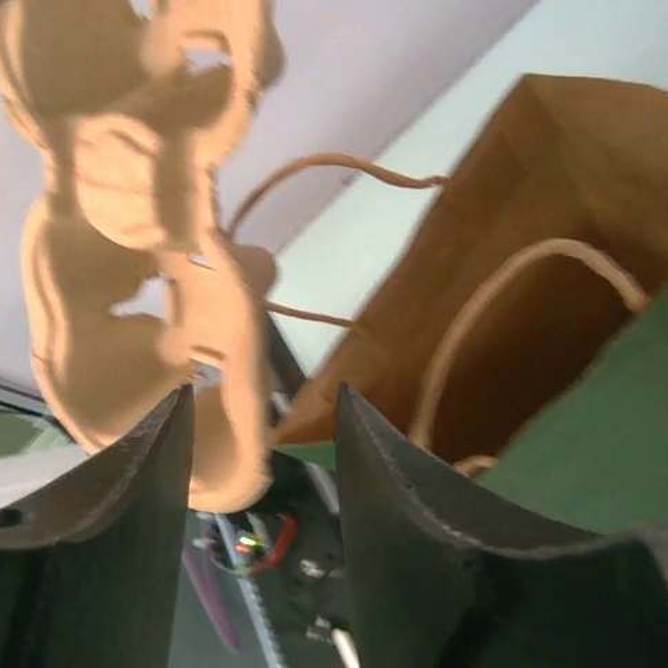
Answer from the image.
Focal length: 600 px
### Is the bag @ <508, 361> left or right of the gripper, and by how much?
Estimate: 14.9 centimeters to the right.

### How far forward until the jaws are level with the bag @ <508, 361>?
Something like 13.8 centimeters.

